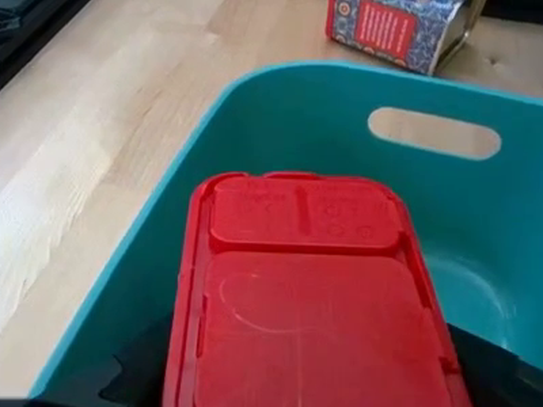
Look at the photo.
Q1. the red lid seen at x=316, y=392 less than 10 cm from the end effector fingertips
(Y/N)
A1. Y

